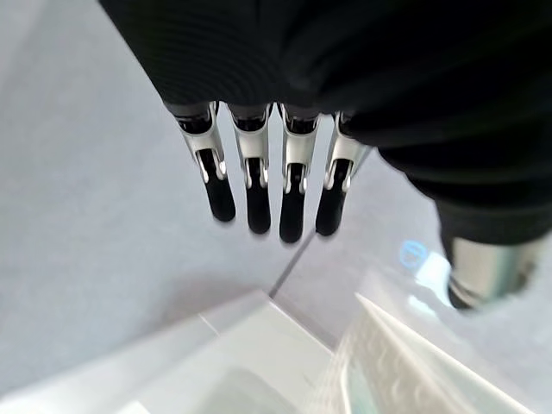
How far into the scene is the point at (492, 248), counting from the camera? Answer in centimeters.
11.3 cm
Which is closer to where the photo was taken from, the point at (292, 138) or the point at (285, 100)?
The point at (285, 100)
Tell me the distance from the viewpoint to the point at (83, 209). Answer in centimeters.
60.8 cm
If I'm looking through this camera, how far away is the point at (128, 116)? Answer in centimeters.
62.4 cm
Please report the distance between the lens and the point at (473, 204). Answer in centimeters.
8.7 cm
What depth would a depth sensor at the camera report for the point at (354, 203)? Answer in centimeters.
51.4 cm
